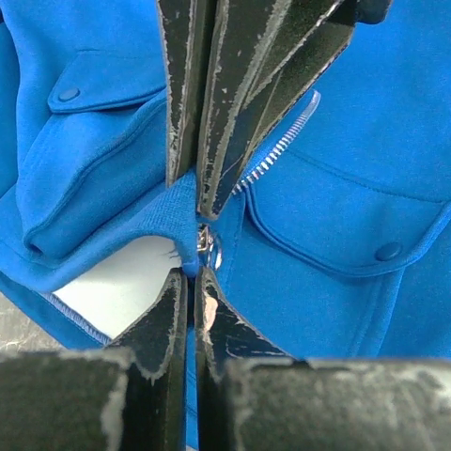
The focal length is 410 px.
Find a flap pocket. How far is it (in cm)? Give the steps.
Location: (356, 227)
Edges: (250, 196), (430, 244)
Size in pixels = sqrt((430 - 250)**2 + (244 - 196)**2) = 186 px
True size ~ 11.7 cm
Depth = focal length * true size / size in pixels = 410 * 11.7 / 186 = 25.8 cm
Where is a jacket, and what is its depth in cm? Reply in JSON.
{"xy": [403, 237], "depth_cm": 24.5}
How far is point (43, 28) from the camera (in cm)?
34.9
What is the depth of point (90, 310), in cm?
29.0
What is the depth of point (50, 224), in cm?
26.6
